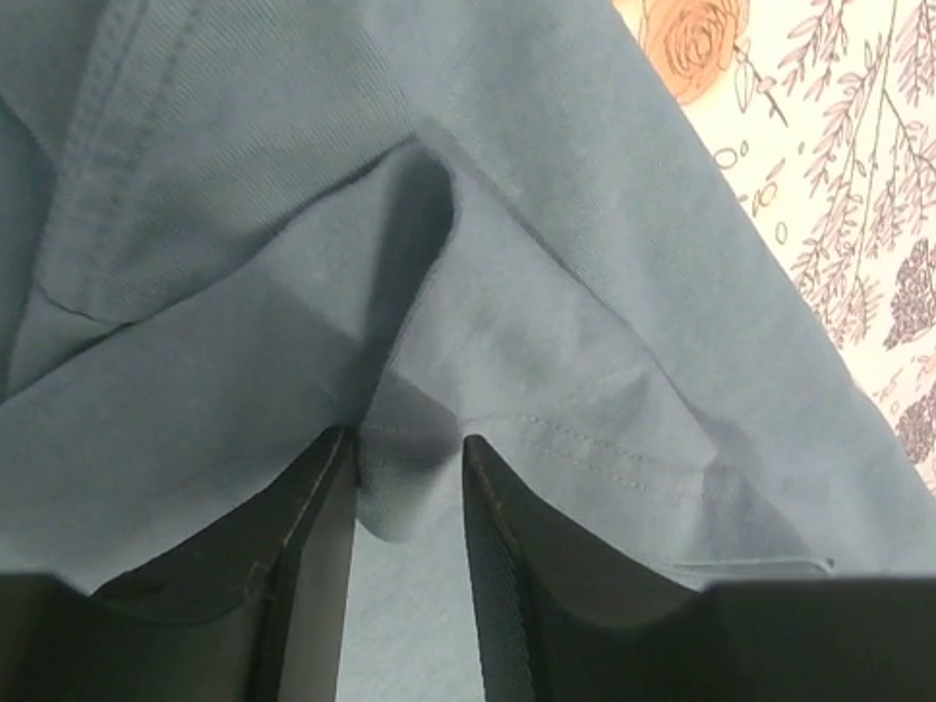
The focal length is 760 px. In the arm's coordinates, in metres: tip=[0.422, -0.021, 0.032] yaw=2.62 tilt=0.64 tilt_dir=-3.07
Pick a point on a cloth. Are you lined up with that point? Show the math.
Cloth: at (196, 175)
Spot straight below the gripper: (397, 440)
Gap right in the picture ≈ -0.032 m
Gap up in the picture ≈ 0.059 m
Picture right, in the arm's axes = (cos(yaw), sin(yaw)) = (cos(2.62), sin(2.62)) = (-0.867, 0.498)
Picture up, in the arm's axes = (-sin(yaw), cos(yaw)) = (-0.498, -0.867)
Move = gap right × picture right + gap up × picture up = -0.032 × (-0.867, 0.498) + 0.059 × (-0.498, -0.867) = (-0.002, -0.067) m
Target = tip + move = (0.422, -0.021) + (-0.002, -0.067) = (0.420, -0.088) m
Length of the move = √((-0.002)² + (-0.067)²) = 0.067 m
Lined up (within 0.02 m)? 0.067 ≥ 0.02, so no
